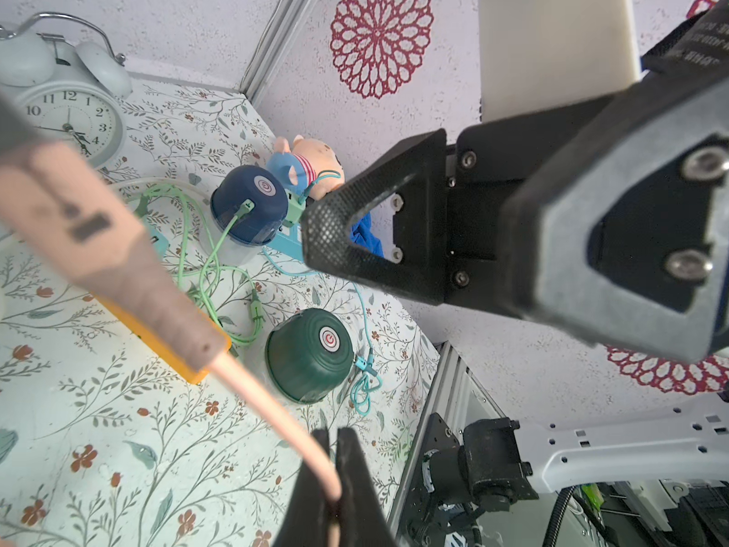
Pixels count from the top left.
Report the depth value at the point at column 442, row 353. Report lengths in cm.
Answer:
68.3
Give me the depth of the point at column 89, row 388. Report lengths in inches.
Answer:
9.5
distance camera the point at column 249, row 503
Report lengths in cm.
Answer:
28.3
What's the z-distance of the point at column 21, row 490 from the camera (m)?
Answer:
0.191
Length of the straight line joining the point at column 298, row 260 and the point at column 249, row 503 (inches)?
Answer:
12.2
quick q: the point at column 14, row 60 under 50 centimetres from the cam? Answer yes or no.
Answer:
Yes
